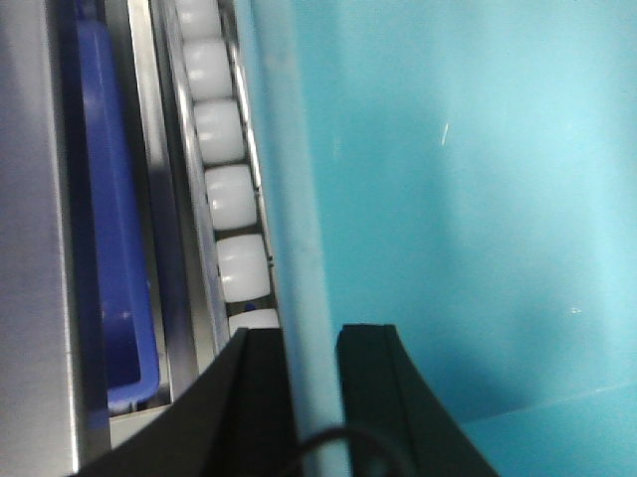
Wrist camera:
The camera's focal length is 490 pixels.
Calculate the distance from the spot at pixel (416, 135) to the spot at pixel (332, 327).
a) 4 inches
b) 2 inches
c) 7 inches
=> a) 4 inches
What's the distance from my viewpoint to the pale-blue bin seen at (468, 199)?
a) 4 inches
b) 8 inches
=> b) 8 inches
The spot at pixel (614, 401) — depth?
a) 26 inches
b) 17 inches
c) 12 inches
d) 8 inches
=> d) 8 inches
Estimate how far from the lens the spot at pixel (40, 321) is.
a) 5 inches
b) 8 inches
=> b) 8 inches
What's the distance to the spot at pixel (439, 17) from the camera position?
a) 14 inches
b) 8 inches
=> b) 8 inches
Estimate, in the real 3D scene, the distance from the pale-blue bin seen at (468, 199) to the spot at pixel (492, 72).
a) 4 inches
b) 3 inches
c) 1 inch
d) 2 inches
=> d) 2 inches
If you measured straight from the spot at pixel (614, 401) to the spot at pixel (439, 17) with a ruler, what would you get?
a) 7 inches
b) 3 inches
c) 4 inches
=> a) 7 inches
